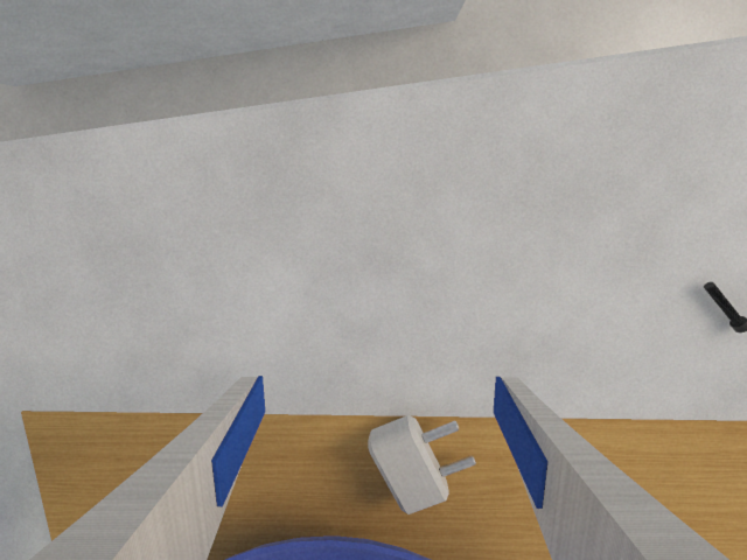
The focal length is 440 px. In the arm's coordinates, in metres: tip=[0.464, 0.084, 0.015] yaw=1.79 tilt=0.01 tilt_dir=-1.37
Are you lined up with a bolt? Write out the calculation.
Bolt: at (726, 308)
Going straight down, the gripper lands at: (380, 329)
Offset right in the image ≈ 0.141 m
Offset up in the image ≈ 0.012 m
Image right, in the arm's axes = (cos(yaw), sin(yaw)) = (cos(1.79), sin(1.79)) = (-0.217, 0.976)
Image up, in the arm's axes = (-sin(yaw), cos(yaw)) = (-0.976, -0.217)
Move = offset right × image right + offset up × image up = 0.141 × (-0.217, 0.976) + 0.012 × (-0.976, -0.217) = (-0.042, 0.135) m
New position = tip + move = (0.464, 0.084) + (-0.042, 0.135) = (0.422, 0.219) m
Length of the move = √((-0.042)² + 0.135²) = 0.141 m
Lined up (within 0.02 m)? 0.141 ≥ 0.02, so no
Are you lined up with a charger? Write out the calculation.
Charger: at (413, 462)
Going straight down, the gripper lands at: (380, 329)
Offset right in the image ≈ 0.015 m
Offset up in the image ≈ -0.054 m
Image right, in the arm's axes = (cos(yaw), sin(yaw)) = (cos(1.79), sin(1.79)) = (-0.217, 0.976)
Image up, in the arm's axes = (-sin(yaw), cos(yaw)) = (-0.976, -0.217)
Move = offset right × image right + offset up × image up = 0.015 × (-0.217, 0.976) + (-0.054) × (-0.976, -0.217) = (0.049, 0.026) m
New position = tip + move = (0.464, 0.084) + (0.049, 0.026) = (0.513, 0.110) m
Length of the move = √(0.049² + 0.026²) = 0.055 m
Lined up (within 0.02 m)? 0.055 ≥ 0.02, so no
